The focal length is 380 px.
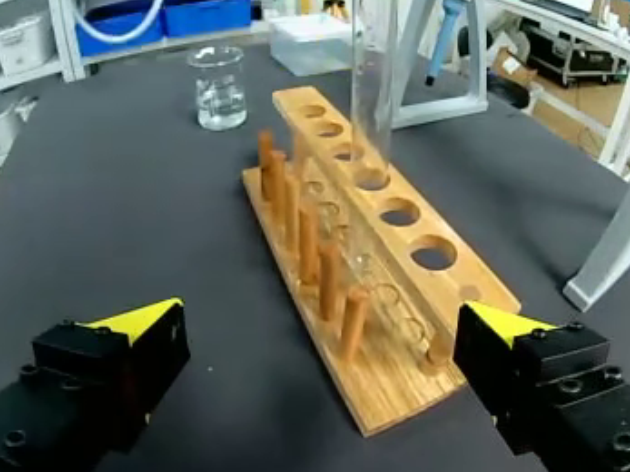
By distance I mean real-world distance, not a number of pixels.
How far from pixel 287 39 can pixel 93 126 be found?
0.312 m

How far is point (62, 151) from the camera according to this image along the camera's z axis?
392 millimetres

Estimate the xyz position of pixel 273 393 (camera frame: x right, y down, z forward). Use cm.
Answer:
(-2.4, 9.1, 20.6)

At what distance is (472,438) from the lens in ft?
0.587

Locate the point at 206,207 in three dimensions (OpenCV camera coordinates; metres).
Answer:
(-0.094, -0.023, 0.323)

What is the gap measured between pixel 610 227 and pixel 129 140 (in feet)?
1.569

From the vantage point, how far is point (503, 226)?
0.299 meters

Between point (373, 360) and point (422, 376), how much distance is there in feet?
0.095

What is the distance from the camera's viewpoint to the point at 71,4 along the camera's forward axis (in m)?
1.231

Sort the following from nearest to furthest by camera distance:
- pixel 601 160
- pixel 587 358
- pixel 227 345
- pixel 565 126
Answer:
pixel 587 358, pixel 227 345, pixel 601 160, pixel 565 126

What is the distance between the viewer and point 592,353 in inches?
2.63

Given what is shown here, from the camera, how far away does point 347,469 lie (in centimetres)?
17.3

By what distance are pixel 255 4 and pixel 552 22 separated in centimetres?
151.5

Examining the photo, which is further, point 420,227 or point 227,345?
point 227,345

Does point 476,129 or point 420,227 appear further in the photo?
point 476,129

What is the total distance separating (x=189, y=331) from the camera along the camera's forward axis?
0.768 feet

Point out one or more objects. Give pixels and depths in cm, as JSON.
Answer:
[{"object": "tube rack", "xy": [469, 287], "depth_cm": 15.2}]

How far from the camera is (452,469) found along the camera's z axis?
0.549 ft
